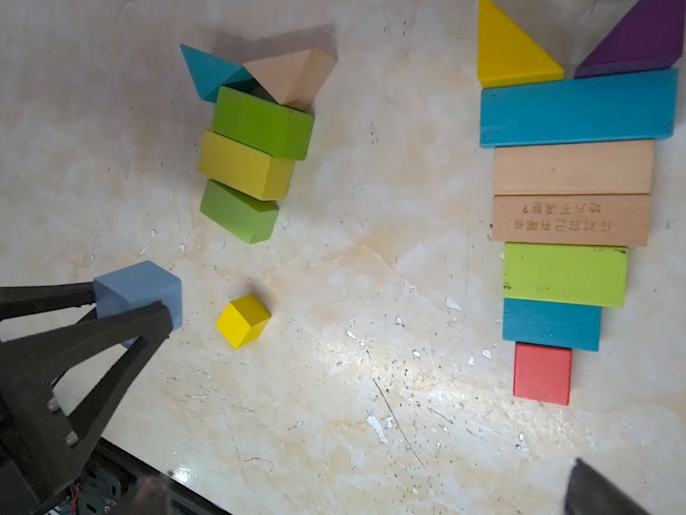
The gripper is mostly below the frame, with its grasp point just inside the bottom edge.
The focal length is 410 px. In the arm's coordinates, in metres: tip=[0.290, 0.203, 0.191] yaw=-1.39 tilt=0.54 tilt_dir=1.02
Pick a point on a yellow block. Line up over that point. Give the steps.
Yellow block: pixel (250, 163)
Where the gripper would land: (488, 321)
Gap right in the image: about -0.156 m
Gap up in the image: about 0.093 m
Image right, in the arm's axes = (cos(yaw), sin(yaw)) = (cos(-1.39), sin(-1.39)) = (0.180, -0.984)
Image up, in the arm's axes = (-sin(yaw), cos(yaw)) = (0.984, 0.180)
Move = gap right * image right + gap up * image up = -0.156 * (0.180, -0.984) + 0.093 * (0.984, 0.180) = (0.063, 0.170) m
Target = tip + move = (0.290, 0.203) + (0.063, 0.170) = (0.353, 0.373) m
Length of the move = sqrt(0.063^2 + 0.170^2) = 0.181 m
Already lined up (within 0.02 m)? 0.181 >= 0.02, so no
